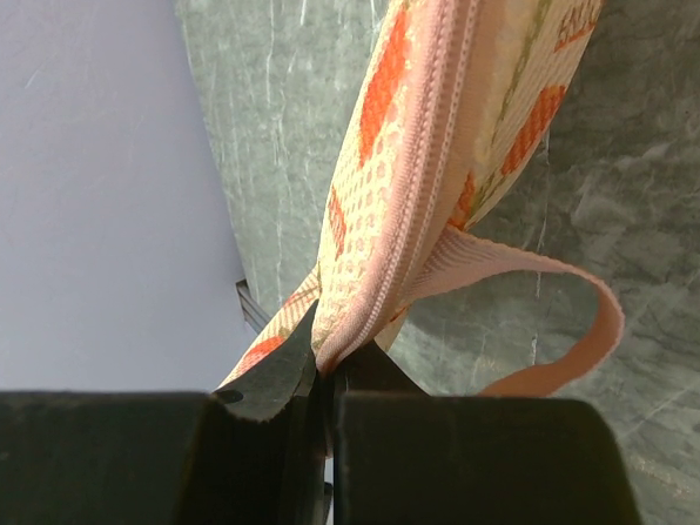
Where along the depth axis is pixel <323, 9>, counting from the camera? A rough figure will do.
28 cm.

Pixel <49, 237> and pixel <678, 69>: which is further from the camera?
Pixel <49, 237>.

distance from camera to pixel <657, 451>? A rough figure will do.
19 cm.

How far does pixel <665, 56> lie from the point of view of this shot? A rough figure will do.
14 cm.

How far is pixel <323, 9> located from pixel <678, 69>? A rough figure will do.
21 cm.

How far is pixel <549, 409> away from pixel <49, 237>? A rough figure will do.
68 cm.

